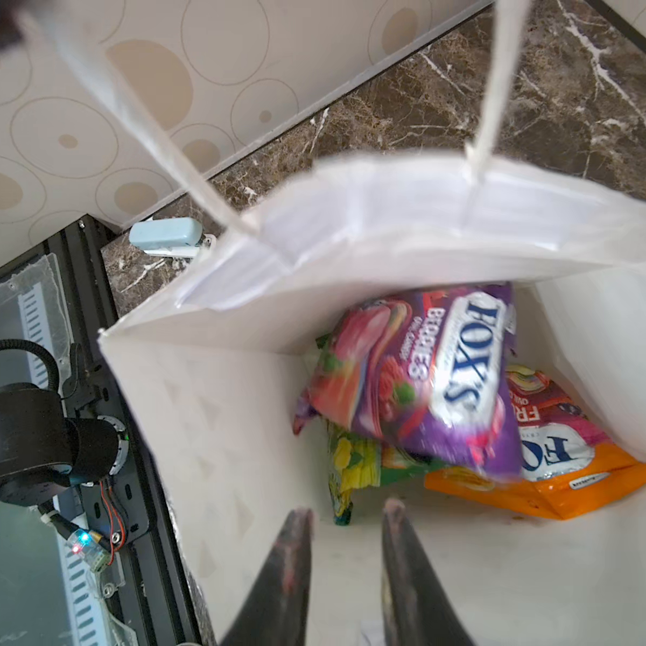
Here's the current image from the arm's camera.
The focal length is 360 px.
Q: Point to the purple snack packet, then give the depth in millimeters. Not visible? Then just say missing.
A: x=433, y=380, 189 mm
